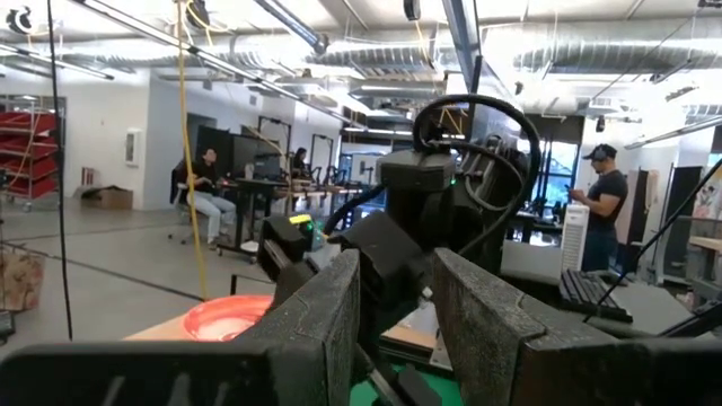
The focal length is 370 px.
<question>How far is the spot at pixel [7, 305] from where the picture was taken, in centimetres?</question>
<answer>242.0 centimetres from the camera.</answer>
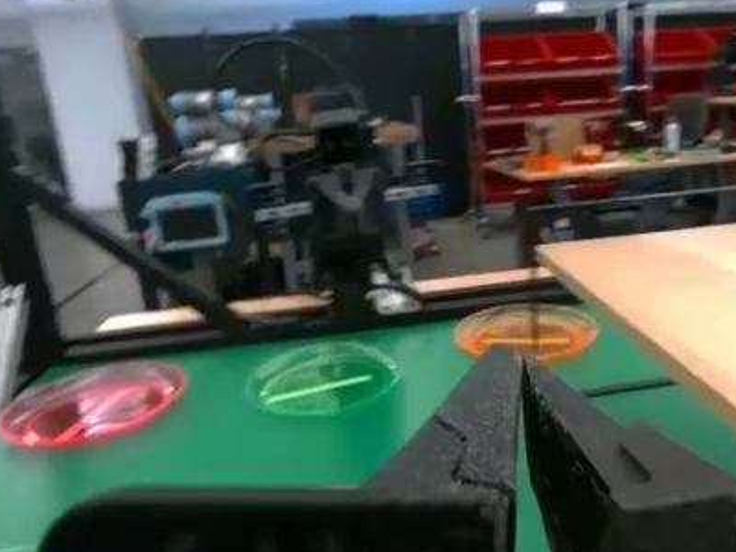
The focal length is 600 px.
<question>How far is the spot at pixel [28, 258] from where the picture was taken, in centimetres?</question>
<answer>69.3 centimetres from the camera.</answer>
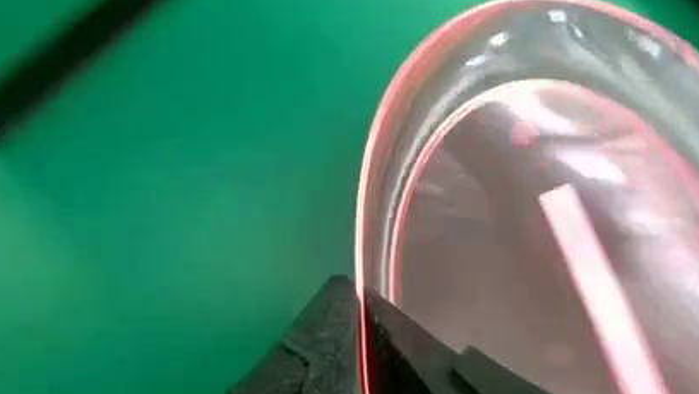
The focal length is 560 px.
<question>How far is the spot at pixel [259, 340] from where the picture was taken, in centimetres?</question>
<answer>11.4 centimetres from the camera.</answer>
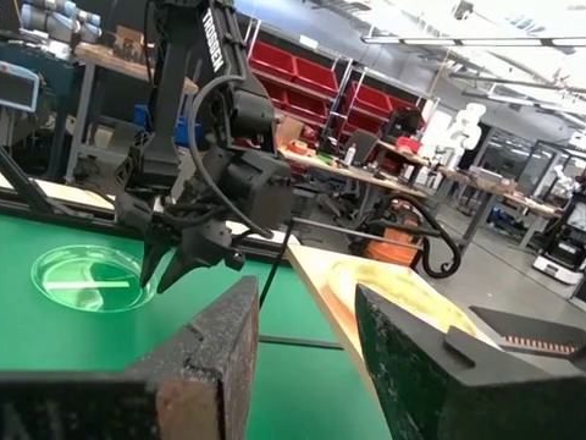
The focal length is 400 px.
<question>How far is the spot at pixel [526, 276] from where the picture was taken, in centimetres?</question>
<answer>474.7 centimetres from the camera.</answer>
